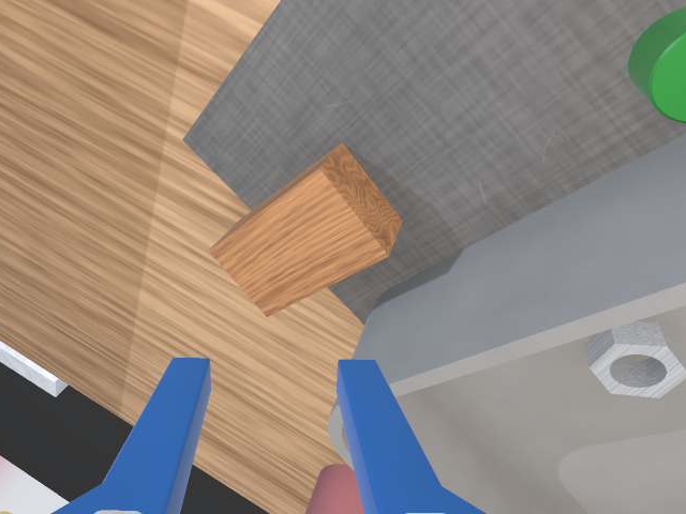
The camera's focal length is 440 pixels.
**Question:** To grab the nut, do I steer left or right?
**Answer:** Right.

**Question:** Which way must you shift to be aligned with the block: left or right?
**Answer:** Right.

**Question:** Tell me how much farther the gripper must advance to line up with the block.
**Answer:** About 0.120 m.

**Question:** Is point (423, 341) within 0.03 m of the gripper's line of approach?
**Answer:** No.

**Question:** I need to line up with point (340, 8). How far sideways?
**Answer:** Right 0.028 m.

